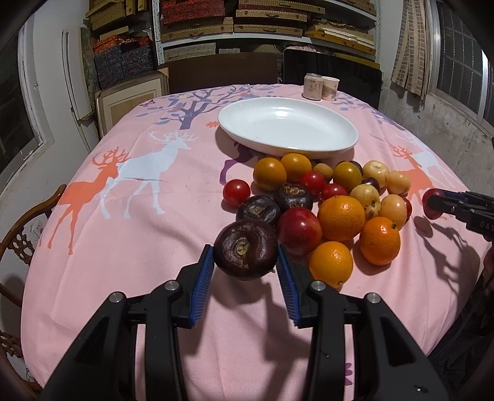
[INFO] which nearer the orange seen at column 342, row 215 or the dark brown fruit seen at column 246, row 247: The dark brown fruit.
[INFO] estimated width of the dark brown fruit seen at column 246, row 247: 3.8 cm.
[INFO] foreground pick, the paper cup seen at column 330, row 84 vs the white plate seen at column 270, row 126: The white plate.
